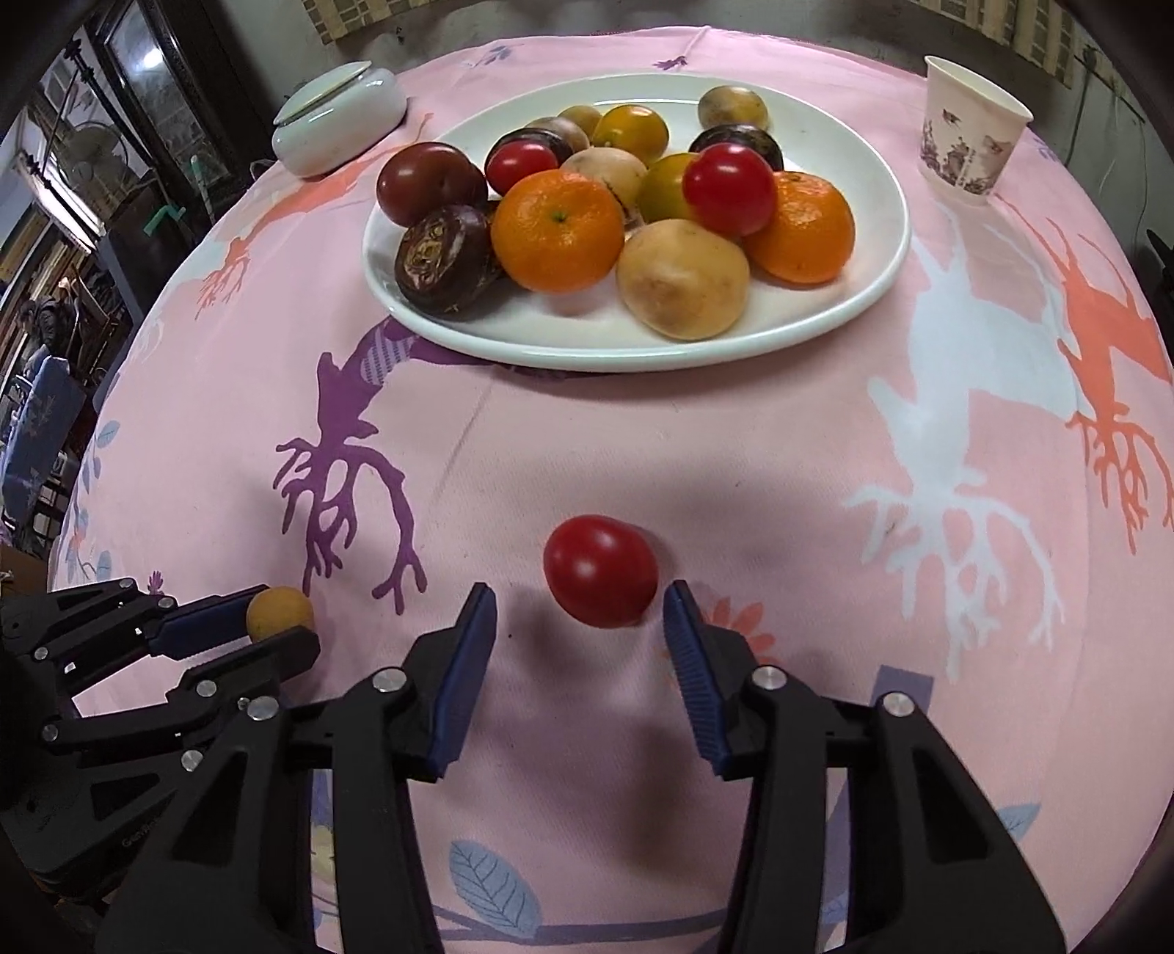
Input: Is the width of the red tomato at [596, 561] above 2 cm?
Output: Yes.
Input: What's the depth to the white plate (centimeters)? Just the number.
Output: 15.9
